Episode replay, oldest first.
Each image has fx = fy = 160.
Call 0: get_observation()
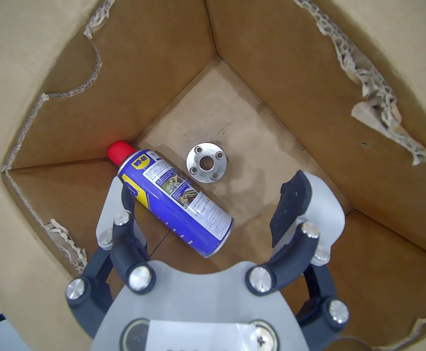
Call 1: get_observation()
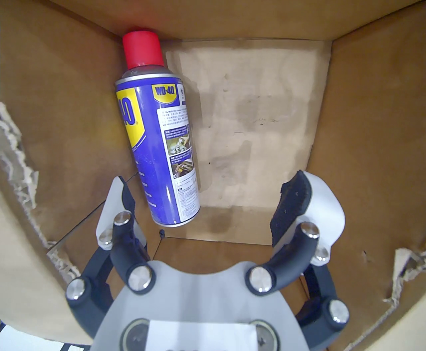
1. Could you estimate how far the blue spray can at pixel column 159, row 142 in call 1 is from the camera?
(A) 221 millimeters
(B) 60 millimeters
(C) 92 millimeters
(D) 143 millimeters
(D)
